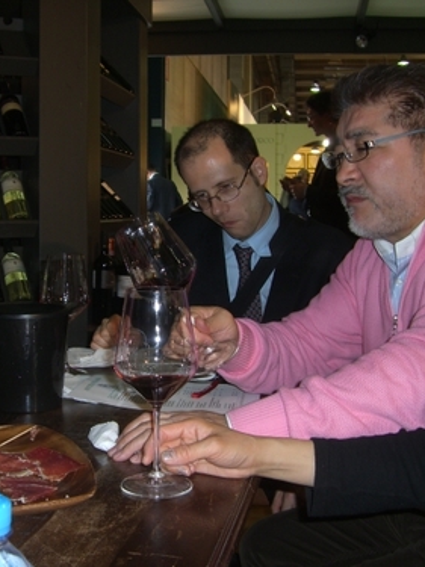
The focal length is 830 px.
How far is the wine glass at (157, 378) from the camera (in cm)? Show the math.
Opposite edges: (154, 286), (153, 499)
Physical size ≈ 24.2 cm
Apparent size = sqrt((154 - 153)^2 + (499 - 286)^2) = 213 px
Depth = focal length * physical size / apparent size = 830 * 24.2 / 213 = 94.3 cm
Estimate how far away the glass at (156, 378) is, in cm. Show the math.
Opposite edges: (153, 286), (153, 500)
Physical size ≈ 24.3 cm
Apparent size = 500 - 286 = 214 px
Depth = focal length * physical size / apparent size = 830 * 24.3 / 214 = 94.2 cm
